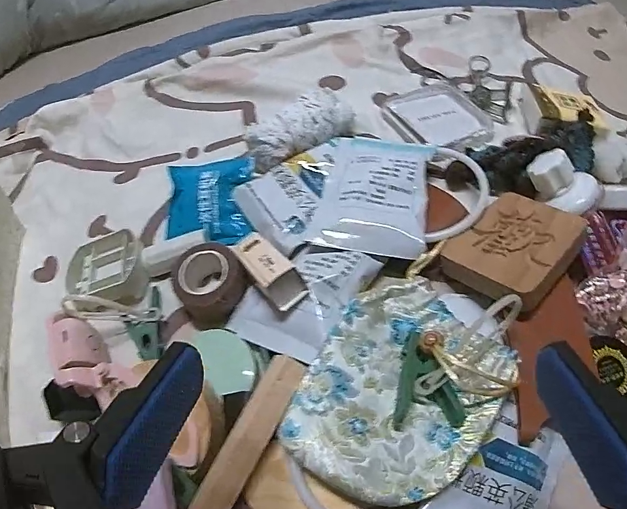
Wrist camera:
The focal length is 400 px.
Q1. How much distance separates the camera from pixel (238, 89)?
A1. 34.3 centimetres

Q2. Depth-wise, pixel (131, 501) or pixel (397, 206): which comes first?
A2. pixel (131, 501)

Q3. What's the z-distance of pixel (310, 342) from the camera?
A3. 20.4 centimetres

Q4. Please identify which of pixel (533, 142) and pixel (247, 159) is nearest the camera.
A4. pixel (533, 142)

